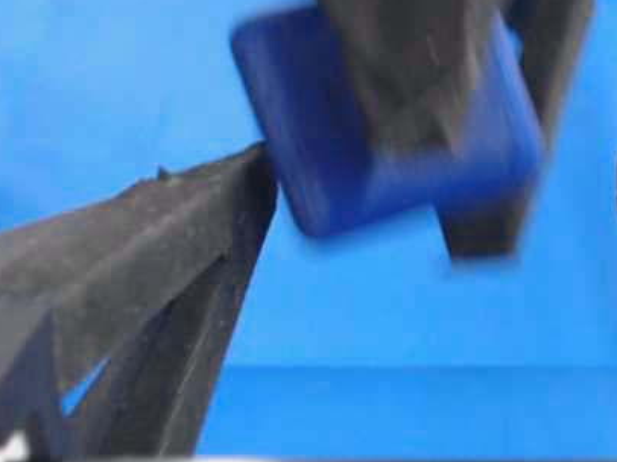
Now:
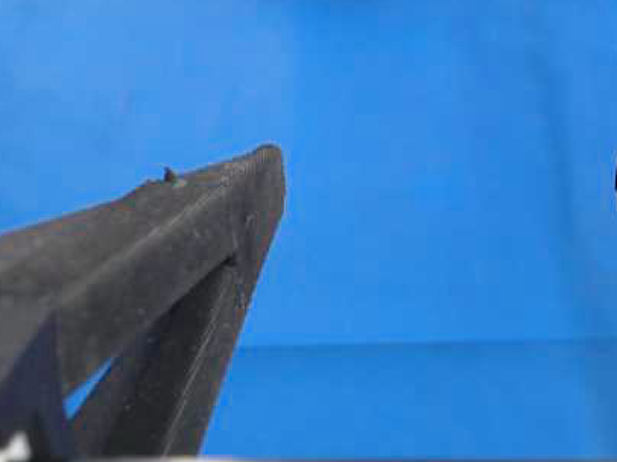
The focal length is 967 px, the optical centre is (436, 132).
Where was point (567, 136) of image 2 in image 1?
[608, 150]
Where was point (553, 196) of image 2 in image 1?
[594, 214]
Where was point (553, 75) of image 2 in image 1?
[595, 87]
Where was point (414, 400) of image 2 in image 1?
[447, 423]
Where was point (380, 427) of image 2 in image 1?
[412, 451]
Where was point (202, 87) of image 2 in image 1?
[237, 92]
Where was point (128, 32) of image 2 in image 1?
[162, 33]
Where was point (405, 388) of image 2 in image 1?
[438, 410]
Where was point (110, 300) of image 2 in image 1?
on the gripper
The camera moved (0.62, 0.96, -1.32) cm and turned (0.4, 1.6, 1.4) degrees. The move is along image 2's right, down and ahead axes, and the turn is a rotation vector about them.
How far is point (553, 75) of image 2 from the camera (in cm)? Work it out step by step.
Same point in image 1: (595, 87)
Lens distortion: small
Corrected for the turn = (595, 87) rotated by (-0.4, -1.6, -1.4) degrees = (566, 90)
Shift in y = 90 − 75 = 15 px
Pixels from centre = 90 − 132 = -42 px
Depth = (focal length × move down − pixels from centre × move ahead) / shift = (967 × 0.96 − (-42) × (-1.32)) / 15 = (928.32 − 55.44) / 15 = 872.88 / 15 = 58.2 cm
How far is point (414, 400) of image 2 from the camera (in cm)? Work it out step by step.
Same point in image 1: (447, 423)
Lens distortion: small
Corrected for the turn = (447, 423) rotated by (-0.4, -1.6, -1.4) degrees = (427, 430)
Shift in y = 430 − 400 = 30 px
Pixels from centre = 430 − 132 = 298 px
Depth = (focal length × move down − pixels from centre × move ahead) / shift = (967 × 0.96 − 298 × (-1.32)) / 30 = (928.32 − (-393.36)) / 30 = 1321.68 / 30 = 44.1 cm
